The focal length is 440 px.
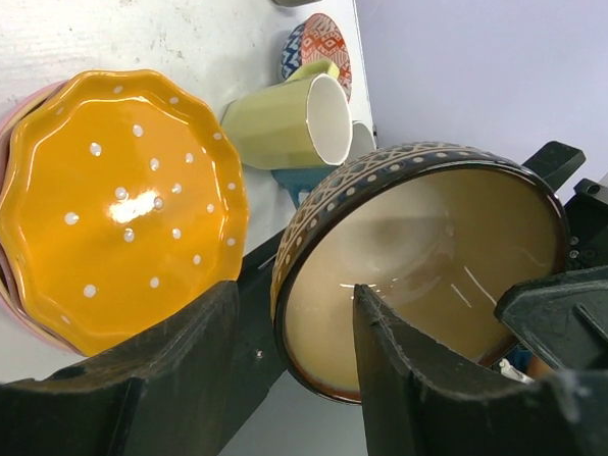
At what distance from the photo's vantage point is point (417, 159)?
13.7cm

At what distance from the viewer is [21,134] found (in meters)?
0.233

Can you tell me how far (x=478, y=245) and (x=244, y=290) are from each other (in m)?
0.341

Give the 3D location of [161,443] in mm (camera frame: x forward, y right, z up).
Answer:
(73, -24, -36)

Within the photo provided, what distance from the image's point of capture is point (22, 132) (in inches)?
9.20

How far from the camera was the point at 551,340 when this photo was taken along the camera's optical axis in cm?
16.8

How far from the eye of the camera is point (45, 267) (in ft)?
0.842

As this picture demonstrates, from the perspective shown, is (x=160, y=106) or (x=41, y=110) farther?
(x=160, y=106)

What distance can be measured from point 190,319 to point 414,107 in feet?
2.445

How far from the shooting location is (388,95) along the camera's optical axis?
79.0 cm

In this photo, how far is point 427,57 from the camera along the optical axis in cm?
73.5

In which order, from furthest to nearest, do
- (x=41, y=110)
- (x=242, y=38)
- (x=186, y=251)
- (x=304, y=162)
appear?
(x=242, y=38) > (x=304, y=162) > (x=186, y=251) > (x=41, y=110)

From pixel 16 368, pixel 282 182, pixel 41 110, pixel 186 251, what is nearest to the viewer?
pixel 41 110

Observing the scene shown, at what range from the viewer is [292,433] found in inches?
21.23

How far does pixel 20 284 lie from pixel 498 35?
0.706 m

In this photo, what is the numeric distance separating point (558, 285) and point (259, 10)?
45.1 cm

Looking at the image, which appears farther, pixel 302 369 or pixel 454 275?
pixel 454 275

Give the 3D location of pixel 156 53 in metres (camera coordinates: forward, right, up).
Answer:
(0.380, -0.125, 0.149)

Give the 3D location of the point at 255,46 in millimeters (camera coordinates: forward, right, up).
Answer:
(492, -53, 200)

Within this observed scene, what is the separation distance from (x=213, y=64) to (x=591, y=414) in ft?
1.494

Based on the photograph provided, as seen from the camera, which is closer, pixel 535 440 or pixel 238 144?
pixel 535 440

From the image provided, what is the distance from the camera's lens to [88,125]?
278 mm

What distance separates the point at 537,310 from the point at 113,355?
0.142m
